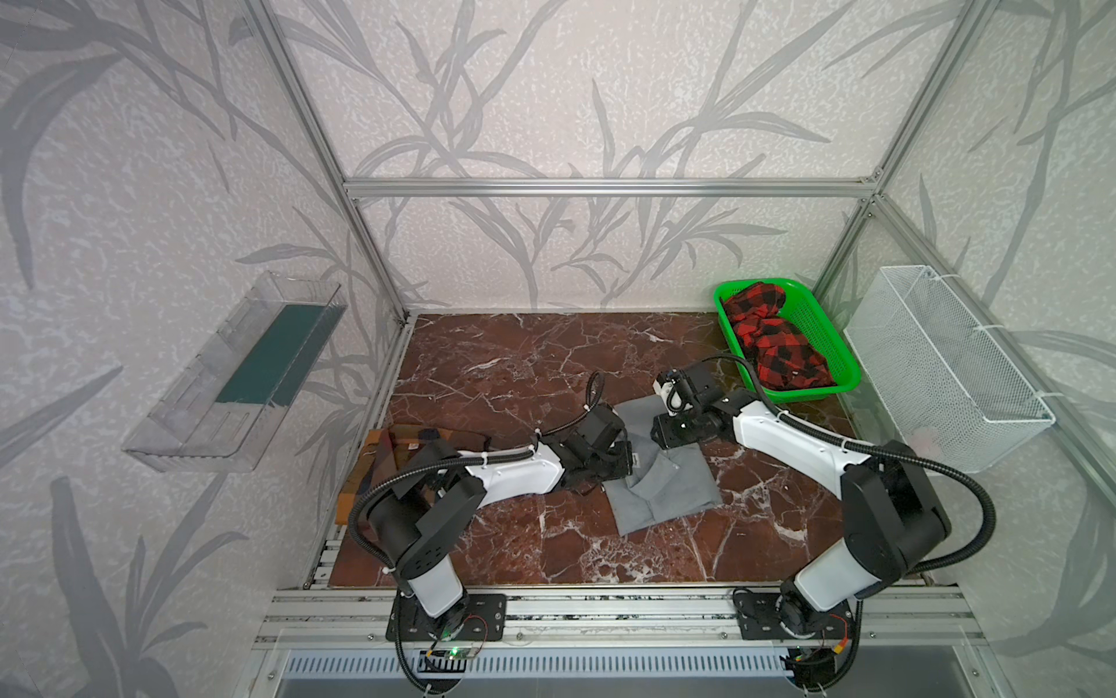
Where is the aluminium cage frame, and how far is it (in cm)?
(356, 189), 96.2 cm
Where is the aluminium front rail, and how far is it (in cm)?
(535, 617), 76.7 cm
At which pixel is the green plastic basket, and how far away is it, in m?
(802, 309), 1.177 m
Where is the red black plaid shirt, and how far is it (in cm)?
(780, 356), 106.2 cm
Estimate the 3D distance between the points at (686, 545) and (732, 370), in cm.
46.5
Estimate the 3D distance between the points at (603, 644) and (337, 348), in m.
0.833
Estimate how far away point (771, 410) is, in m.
0.609
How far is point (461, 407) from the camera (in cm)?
104.8
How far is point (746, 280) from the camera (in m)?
1.205
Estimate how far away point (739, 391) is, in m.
0.681
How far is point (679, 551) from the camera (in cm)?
83.5
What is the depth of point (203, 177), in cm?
64.1
